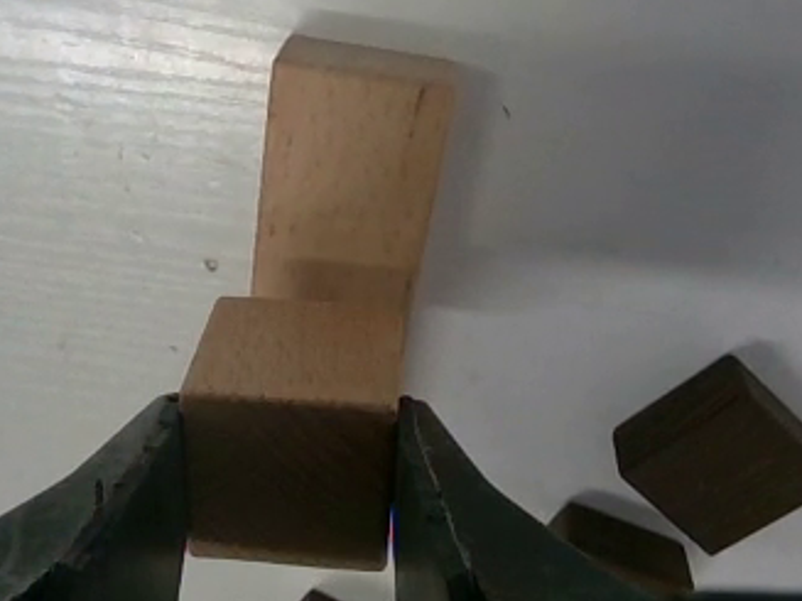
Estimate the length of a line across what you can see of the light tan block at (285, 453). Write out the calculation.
Actual span ≈ 4.0 cm
Edges: (277, 563), (297, 303)
Span in the image = sqrt((297 - 277)^2 + (563 - 303)^2) = 261 px
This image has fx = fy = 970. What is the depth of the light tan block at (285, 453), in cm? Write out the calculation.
Depth = focal length * actual span / span in the image = 970 * 4.0 / 261 = 14.9 cm
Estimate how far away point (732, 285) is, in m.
0.18
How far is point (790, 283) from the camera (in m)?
0.18
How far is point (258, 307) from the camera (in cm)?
15.2
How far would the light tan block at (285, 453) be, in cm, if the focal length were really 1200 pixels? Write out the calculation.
Depth = focal length * actual span / span in the image = 1200 * 4.0 / 261 = 18.4 cm
